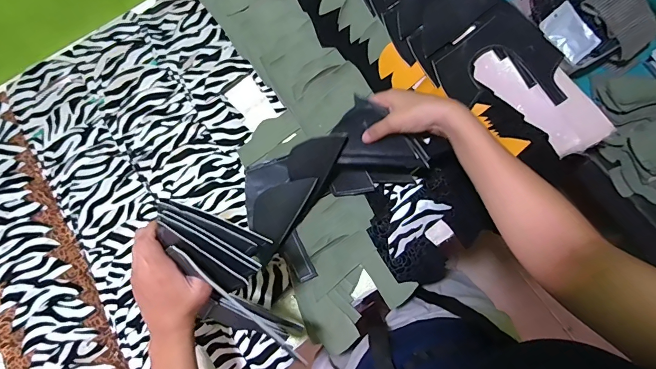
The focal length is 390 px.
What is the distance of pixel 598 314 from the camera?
320mm

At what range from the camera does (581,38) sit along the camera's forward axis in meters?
0.709

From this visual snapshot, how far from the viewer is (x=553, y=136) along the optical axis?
1.960ft

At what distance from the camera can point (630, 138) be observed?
700 mm

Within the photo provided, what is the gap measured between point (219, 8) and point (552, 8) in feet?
1.959

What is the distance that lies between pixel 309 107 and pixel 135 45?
1.012 ft

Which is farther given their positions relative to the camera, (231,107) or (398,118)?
(231,107)

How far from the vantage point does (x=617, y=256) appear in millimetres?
330

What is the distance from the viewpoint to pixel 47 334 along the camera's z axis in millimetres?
544

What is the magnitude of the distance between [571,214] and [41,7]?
0.759 m

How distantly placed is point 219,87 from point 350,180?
0.257 metres

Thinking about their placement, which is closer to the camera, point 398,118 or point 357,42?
point 398,118

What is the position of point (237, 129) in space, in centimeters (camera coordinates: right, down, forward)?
(-14.2, -8.6, 61.3)

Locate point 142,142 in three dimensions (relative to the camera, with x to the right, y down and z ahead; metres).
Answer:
(-0.285, -0.064, 0.599)

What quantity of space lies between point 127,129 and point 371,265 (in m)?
0.424

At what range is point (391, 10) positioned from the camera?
639 millimetres

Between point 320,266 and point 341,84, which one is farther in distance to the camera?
point 341,84

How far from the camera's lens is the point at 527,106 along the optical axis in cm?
60.8

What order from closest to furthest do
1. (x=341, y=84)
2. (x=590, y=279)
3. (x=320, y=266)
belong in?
1. (x=590, y=279)
2. (x=320, y=266)
3. (x=341, y=84)

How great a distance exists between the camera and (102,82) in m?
0.625

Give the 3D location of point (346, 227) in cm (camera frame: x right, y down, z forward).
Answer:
(2.6, 6.2, 56.6)

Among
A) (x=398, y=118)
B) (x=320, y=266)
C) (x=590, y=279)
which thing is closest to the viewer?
(x=590, y=279)

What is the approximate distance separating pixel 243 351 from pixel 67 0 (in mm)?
587
